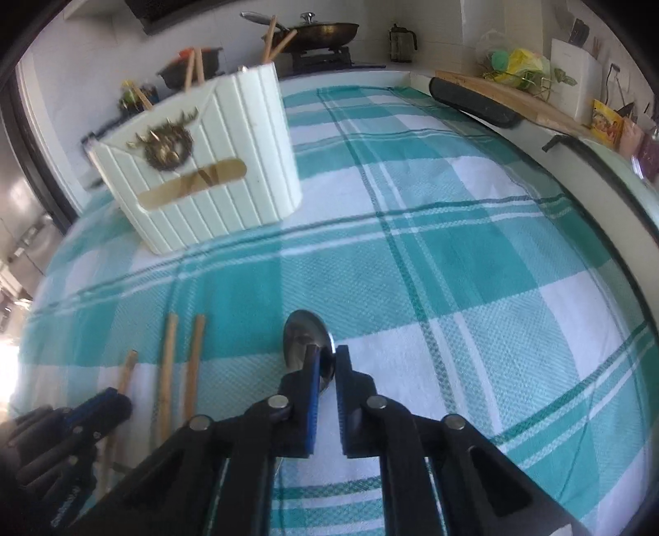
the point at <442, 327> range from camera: 5.2 inches.
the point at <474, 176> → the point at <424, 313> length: 7.0 inches.
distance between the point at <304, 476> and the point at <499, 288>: 6.3 inches.
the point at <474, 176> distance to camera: 8.4 inches.
